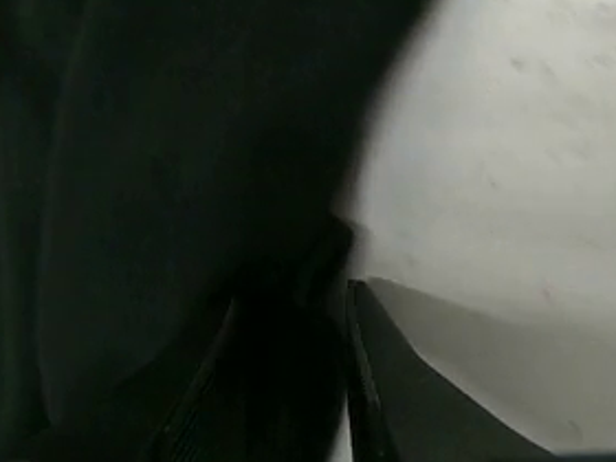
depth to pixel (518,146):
123 mm
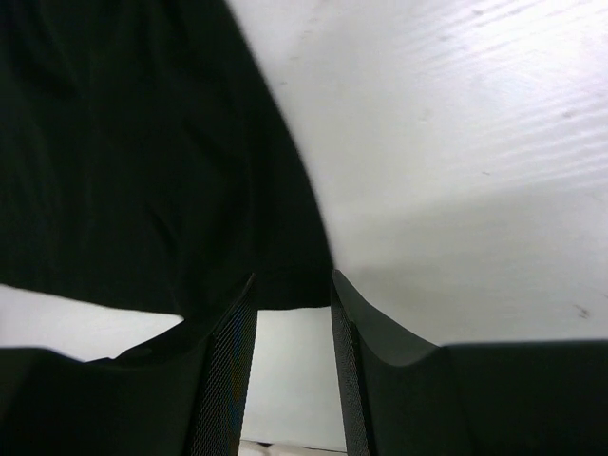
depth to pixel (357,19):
151 mm
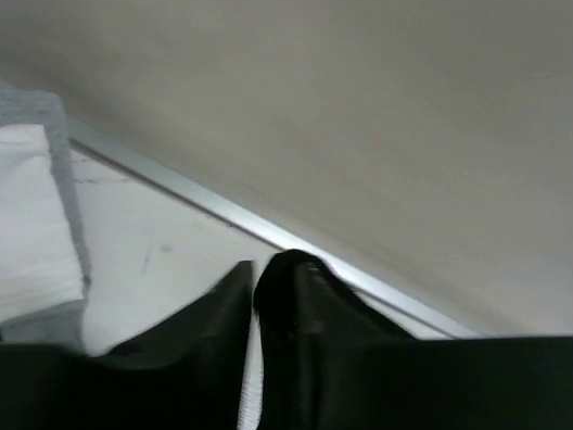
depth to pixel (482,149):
275 mm
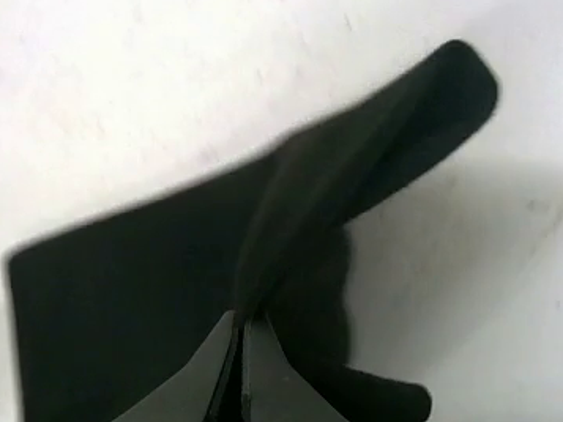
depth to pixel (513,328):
258 mm
